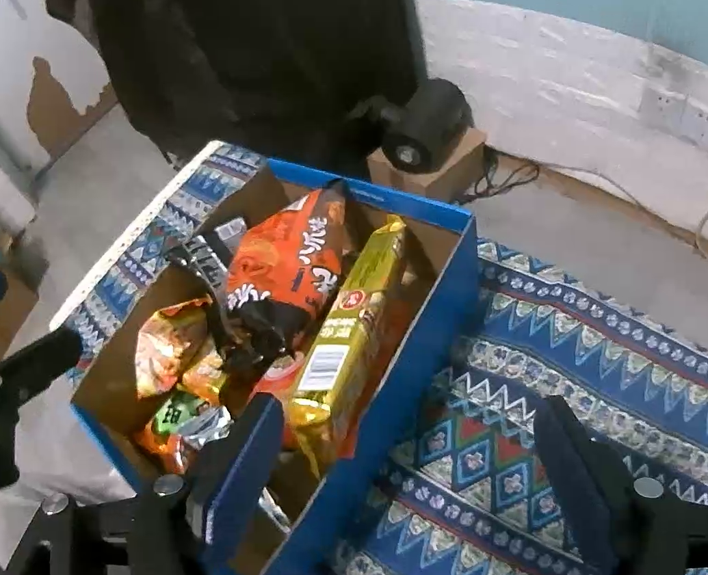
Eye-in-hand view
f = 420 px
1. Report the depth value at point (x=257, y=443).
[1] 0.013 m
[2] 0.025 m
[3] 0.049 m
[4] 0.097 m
[4]
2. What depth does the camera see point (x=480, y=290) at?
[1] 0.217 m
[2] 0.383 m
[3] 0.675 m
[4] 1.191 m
[2]
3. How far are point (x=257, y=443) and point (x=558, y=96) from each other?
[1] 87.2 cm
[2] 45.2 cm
[1]
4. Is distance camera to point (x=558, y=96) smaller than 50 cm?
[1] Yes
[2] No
[2]
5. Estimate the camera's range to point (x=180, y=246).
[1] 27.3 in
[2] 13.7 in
[2]
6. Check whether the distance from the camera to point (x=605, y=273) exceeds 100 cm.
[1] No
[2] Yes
[1]
